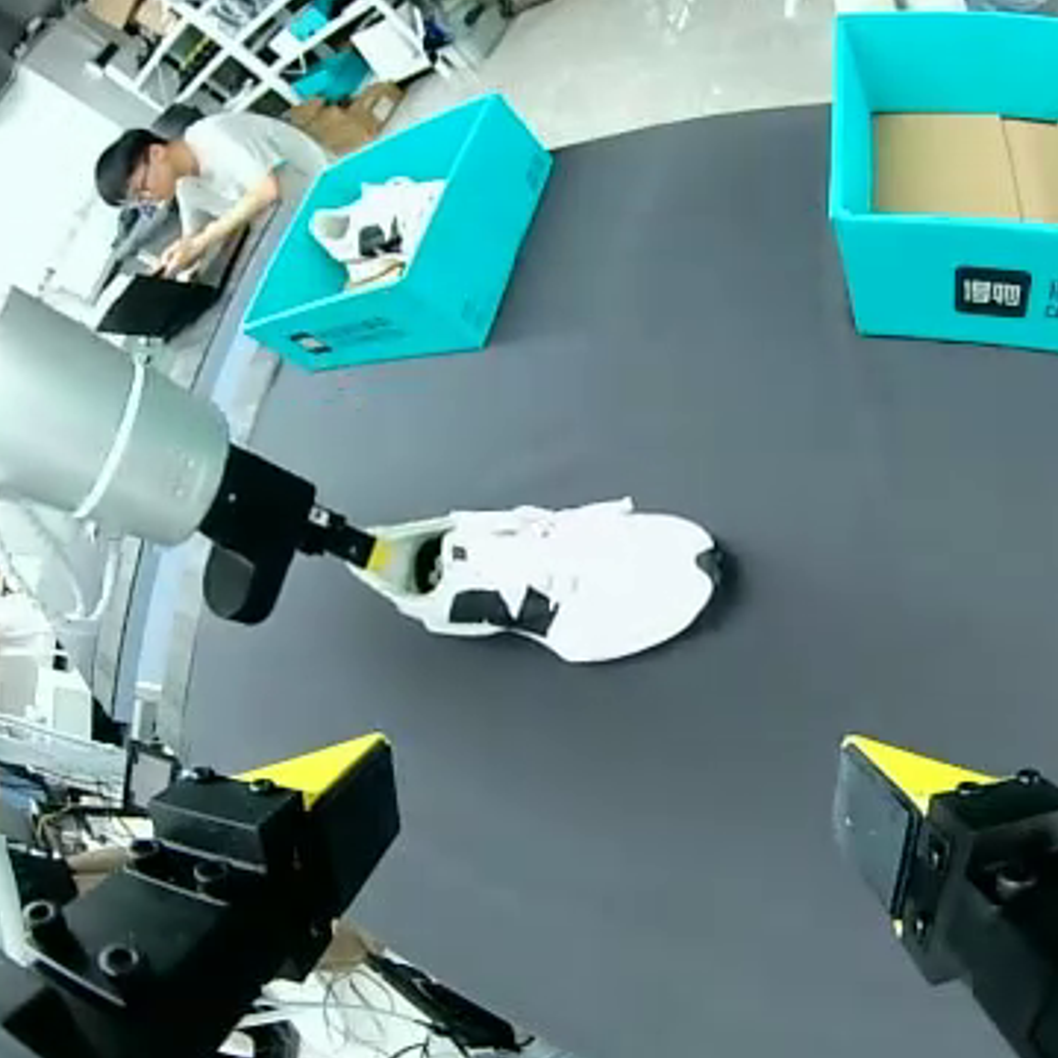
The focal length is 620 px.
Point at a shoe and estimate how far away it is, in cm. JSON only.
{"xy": [603, 580], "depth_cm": 45.4}
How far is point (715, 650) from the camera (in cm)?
45.1
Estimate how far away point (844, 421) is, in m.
0.45
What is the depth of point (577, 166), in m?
0.69
